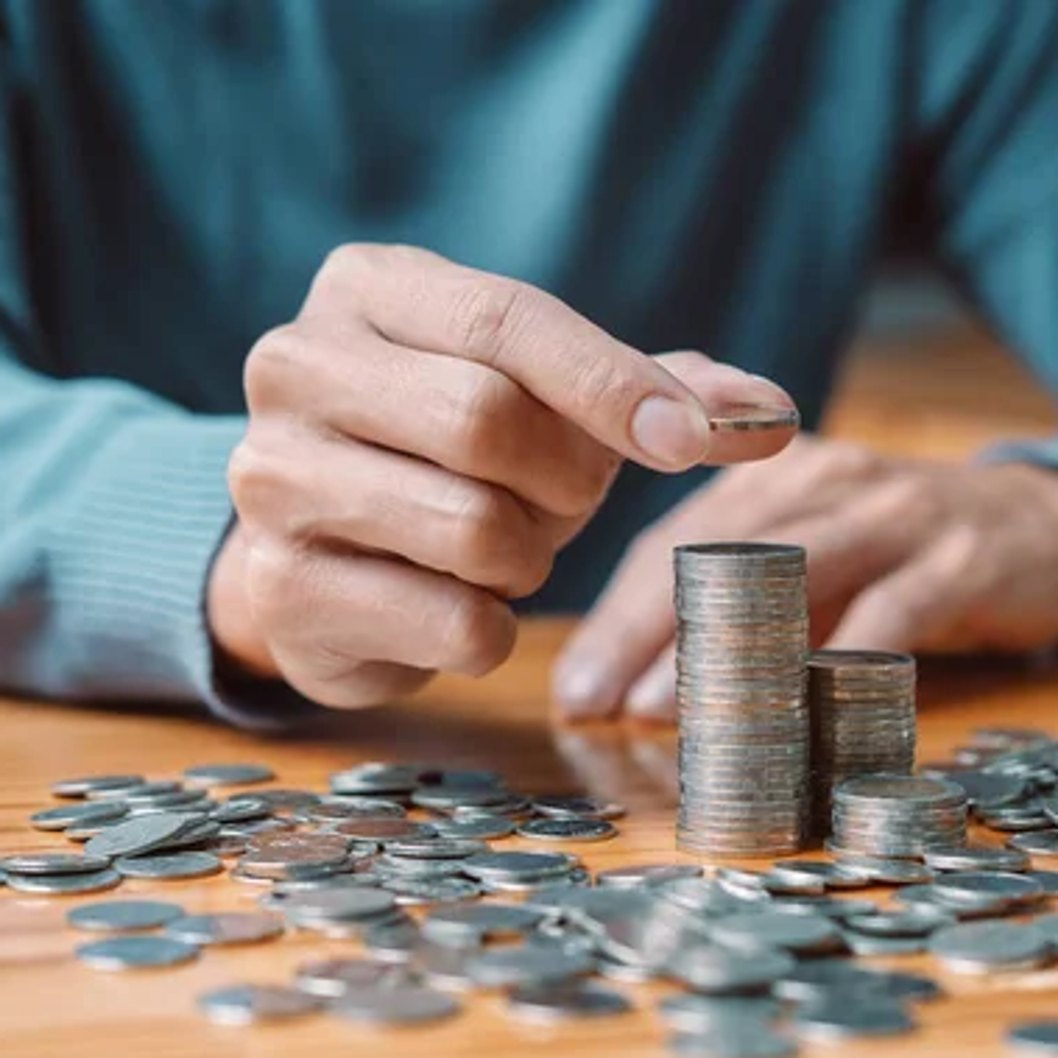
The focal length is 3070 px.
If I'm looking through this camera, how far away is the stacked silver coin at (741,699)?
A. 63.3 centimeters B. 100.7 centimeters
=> A.
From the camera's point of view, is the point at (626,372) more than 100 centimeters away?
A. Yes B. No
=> B.
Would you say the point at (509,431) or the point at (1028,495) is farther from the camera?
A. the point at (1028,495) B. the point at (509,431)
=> A.
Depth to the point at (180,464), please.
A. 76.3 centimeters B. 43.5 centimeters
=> A.
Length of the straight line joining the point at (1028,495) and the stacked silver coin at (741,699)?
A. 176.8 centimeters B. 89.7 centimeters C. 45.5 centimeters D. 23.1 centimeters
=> D.
